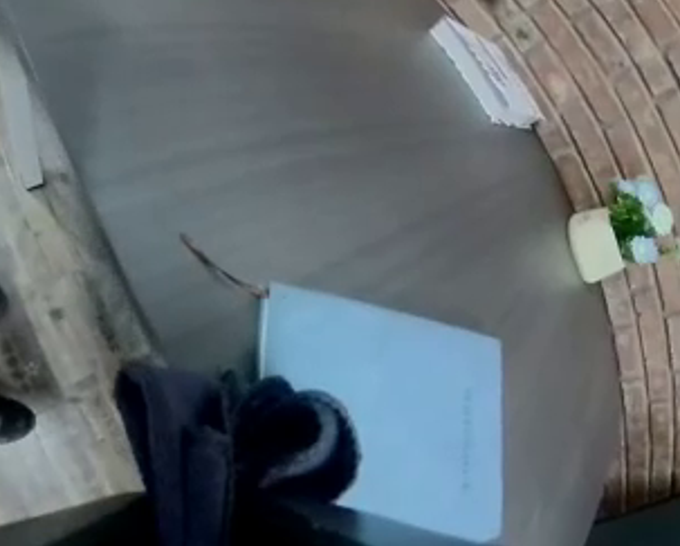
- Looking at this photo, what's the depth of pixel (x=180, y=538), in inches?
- The camera is 2.6 inches from pixel (x=180, y=538).
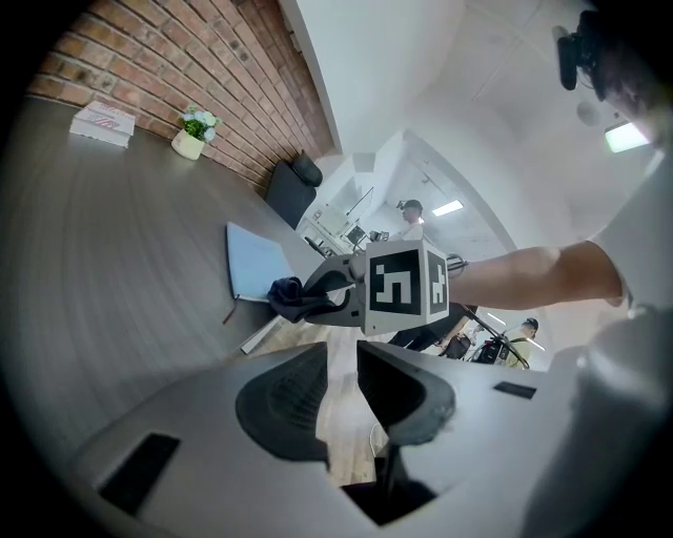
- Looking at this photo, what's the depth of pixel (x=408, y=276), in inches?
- The camera is 4.6 inches from pixel (x=408, y=276).
